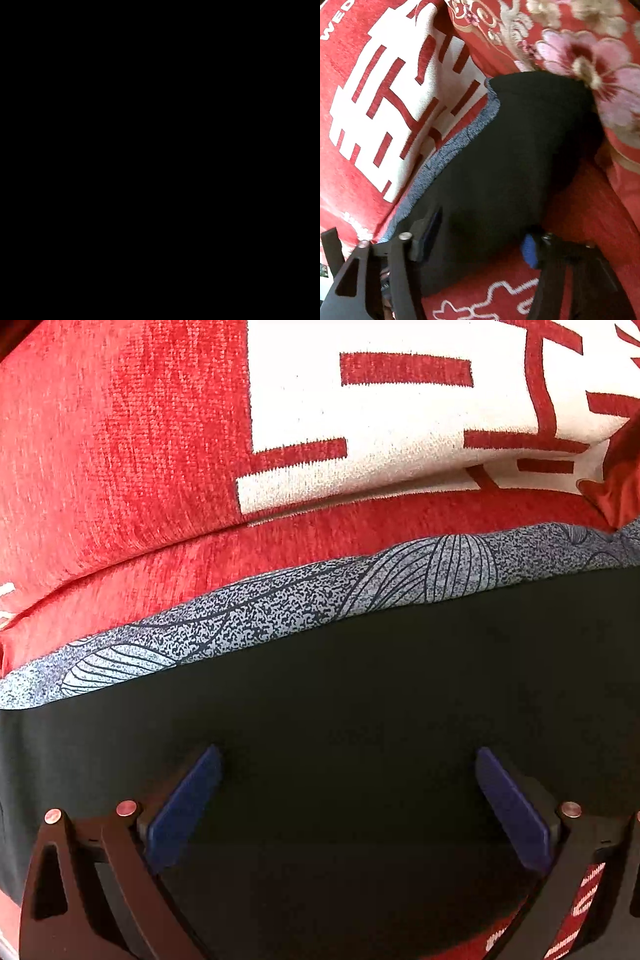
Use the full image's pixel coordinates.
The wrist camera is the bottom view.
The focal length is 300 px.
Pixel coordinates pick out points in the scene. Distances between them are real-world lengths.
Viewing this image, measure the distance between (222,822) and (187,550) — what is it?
141mm

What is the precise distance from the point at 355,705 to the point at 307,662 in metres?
0.029

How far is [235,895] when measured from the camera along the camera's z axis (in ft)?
0.288

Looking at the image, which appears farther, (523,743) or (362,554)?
(362,554)

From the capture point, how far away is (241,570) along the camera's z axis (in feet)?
0.493

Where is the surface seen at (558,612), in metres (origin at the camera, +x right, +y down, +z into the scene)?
(0.131, -0.017, 0.129)

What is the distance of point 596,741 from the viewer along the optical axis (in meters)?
0.094

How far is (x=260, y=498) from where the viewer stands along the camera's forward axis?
0.143m

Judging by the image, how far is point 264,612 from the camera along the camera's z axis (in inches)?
5.55

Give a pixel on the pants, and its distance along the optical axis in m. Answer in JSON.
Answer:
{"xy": [369, 705], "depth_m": 0.122}

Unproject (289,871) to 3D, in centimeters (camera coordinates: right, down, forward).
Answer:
(-1.5, 9.0, 9.3)

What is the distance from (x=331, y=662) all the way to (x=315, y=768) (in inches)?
1.81

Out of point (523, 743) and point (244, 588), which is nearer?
point (523, 743)

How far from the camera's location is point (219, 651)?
140 millimetres

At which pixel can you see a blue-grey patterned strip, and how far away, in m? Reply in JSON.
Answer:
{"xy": [295, 611], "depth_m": 0.140}

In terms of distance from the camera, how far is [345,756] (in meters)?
0.113

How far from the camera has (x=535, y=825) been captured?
0.054 metres

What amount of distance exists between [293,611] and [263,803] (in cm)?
8.6
